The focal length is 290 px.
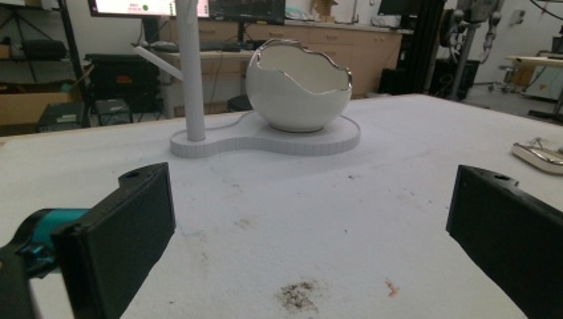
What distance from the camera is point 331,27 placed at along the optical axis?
2.698 meters

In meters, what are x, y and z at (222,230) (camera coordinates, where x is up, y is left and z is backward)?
(-0.050, 0.042, -0.205)

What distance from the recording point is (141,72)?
233.5 centimetres

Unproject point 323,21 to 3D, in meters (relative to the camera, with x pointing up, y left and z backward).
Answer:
(1.297, -0.392, -2.706)

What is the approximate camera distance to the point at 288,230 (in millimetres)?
209

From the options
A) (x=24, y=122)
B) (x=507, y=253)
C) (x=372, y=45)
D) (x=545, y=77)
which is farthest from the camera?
(x=545, y=77)

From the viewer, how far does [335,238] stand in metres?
0.204

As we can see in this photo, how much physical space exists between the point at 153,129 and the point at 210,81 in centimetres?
158.6

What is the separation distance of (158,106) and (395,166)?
2.467 metres

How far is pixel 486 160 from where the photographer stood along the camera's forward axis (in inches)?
14.06

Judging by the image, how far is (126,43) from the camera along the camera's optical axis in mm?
2628

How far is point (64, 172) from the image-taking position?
10.53 inches

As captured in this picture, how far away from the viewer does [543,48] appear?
411.1cm

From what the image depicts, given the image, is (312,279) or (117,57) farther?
(117,57)

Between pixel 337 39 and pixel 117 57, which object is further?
pixel 337 39

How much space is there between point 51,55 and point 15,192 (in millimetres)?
2650

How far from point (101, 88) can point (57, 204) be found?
256.4 cm
